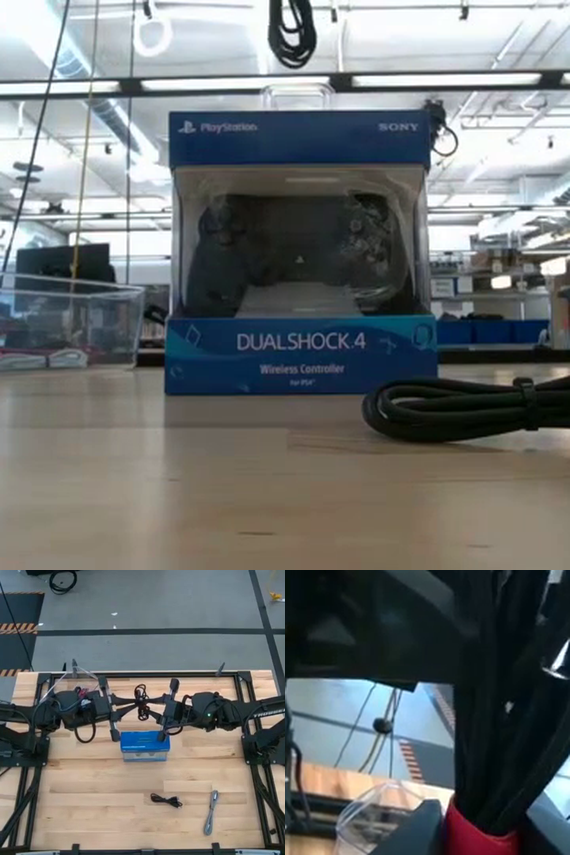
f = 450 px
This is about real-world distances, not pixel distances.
How far is the spot at pixel 461,813 located from the spot at pixel 395,578? Tell me briefly.
Answer: They're about 5.7 cm apart.
Work out whether the spot at pixel 407,618 or the spot at pixel 423,703 is the more distant one. Tell me briefly.
Answer: That would be the spot at pixel 423,703.
Looking at this photo, what's the depth of the spot at pixel 443,589? Tell me briefly.
Answer: Looks like 10.3 cm.
What's the distance from my viewpoint to the spot at pixel 403,666? Tell me briefly.
Answer: It's 11.3 cm away.
Say how far the spot at pixel 423,703 is from the spot at pixel 443,589. Tell me briefly.
Answer: I get 340.1 cm.
how far is the spot at pixel 407,618 from the spot at pixel 392,600 in real life
Tell me briefly.
Answer: Just about 0.6 cm.
